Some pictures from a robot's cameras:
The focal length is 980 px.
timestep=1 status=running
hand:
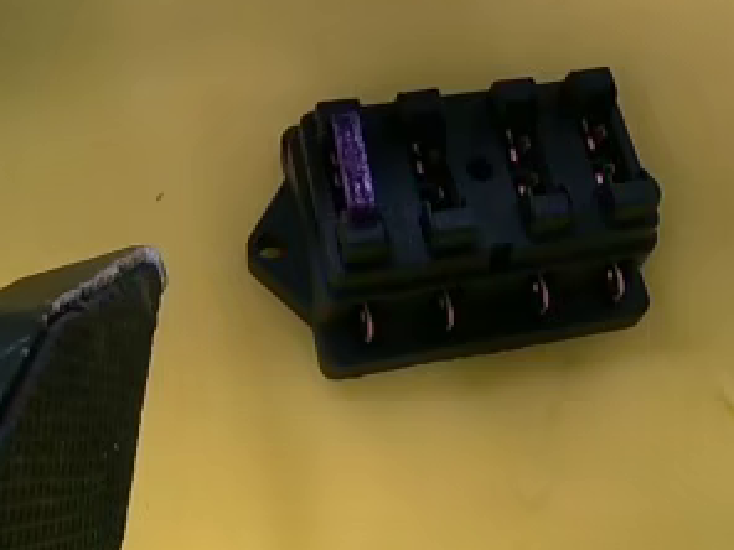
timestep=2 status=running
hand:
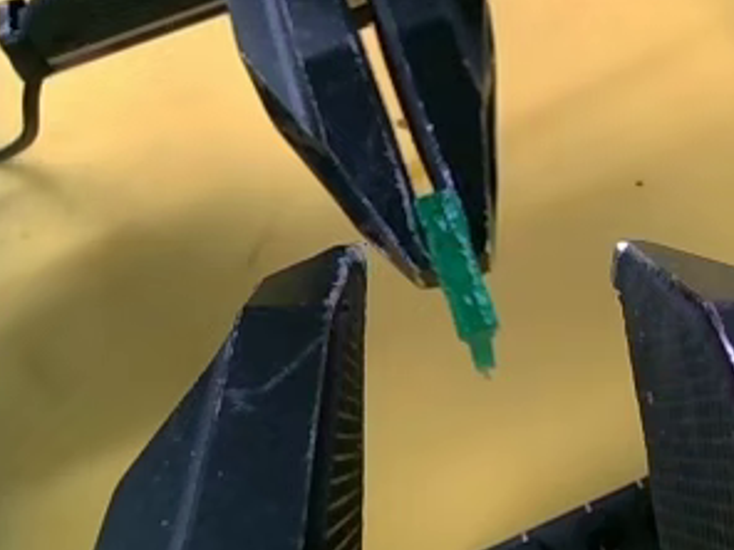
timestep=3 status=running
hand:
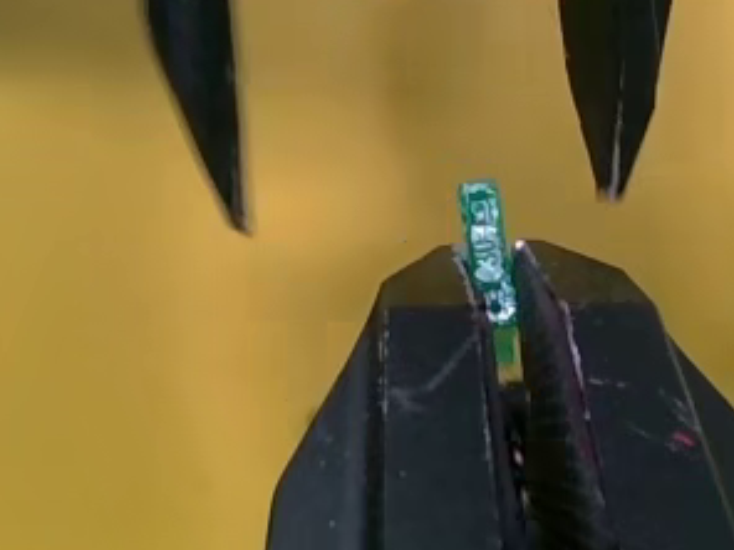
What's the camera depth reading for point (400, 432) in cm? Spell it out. Seven centimetres.
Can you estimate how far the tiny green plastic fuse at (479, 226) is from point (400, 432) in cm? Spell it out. Five centimetres.
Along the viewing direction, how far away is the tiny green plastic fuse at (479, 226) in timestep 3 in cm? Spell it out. Eleven centimetres.
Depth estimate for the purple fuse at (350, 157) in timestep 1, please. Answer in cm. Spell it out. Seventeen centimetres.
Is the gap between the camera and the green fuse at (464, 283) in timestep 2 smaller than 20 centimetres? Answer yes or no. Yes.
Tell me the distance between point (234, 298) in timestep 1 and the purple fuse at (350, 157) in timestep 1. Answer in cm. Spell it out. Four centimetres.
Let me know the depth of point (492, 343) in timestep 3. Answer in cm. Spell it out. Eight centimetres.
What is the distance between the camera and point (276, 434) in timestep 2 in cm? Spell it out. Seven centimetres.
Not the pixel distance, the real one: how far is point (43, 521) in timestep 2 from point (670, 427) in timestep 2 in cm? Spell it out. Twenty-eight centimetres.
